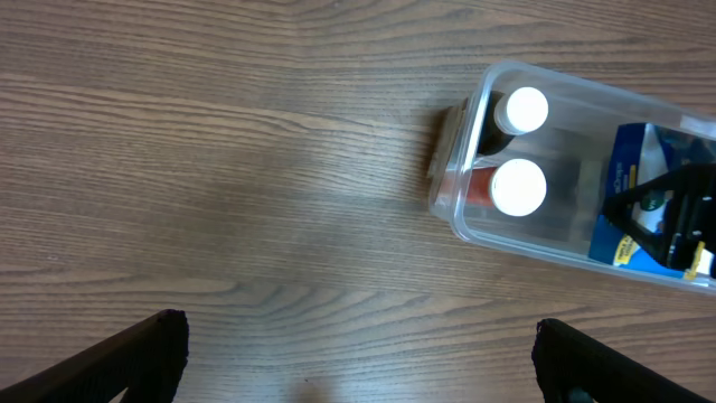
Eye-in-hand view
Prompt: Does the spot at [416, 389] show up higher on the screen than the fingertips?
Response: No.

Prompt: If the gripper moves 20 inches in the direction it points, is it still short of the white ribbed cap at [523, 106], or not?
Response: No.

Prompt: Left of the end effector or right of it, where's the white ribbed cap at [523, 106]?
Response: Right.

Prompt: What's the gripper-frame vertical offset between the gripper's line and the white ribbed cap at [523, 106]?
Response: 0.9 inches up.

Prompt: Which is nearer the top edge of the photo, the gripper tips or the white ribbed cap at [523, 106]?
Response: The white ribbed cap at [523, 106].

